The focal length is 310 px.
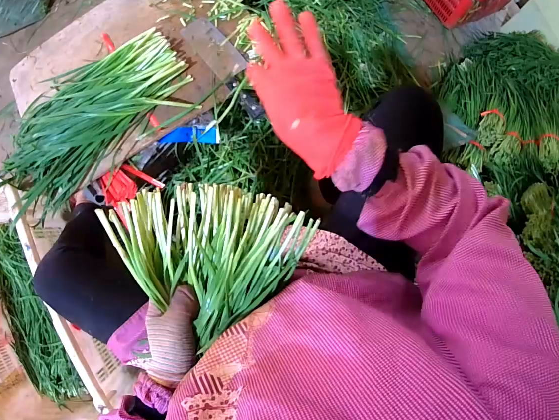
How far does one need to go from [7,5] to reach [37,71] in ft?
2.095

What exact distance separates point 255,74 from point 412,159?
0.191 meters

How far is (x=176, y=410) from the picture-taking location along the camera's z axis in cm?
23.4

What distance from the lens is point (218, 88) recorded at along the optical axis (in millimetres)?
575

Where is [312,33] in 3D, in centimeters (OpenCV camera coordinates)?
(4.8, -19.3, 30.3)

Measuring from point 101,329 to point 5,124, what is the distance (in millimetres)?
1032

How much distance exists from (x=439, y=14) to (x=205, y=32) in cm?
105.9

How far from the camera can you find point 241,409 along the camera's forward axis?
0.752 feet

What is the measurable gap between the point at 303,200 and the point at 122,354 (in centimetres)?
52.2

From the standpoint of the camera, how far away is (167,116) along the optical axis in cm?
57.0

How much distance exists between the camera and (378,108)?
0.468 meters

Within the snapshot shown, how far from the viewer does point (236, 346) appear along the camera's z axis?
0.298 m

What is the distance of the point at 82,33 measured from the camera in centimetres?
54.2

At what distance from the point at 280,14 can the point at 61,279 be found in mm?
533

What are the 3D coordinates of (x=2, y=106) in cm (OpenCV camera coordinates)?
(-111.0, -42.0, 80.9)

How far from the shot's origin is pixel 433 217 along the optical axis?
28.0cm

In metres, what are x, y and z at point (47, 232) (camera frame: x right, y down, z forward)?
(-0.526, 0.066, 0.556)

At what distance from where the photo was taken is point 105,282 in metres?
0.445
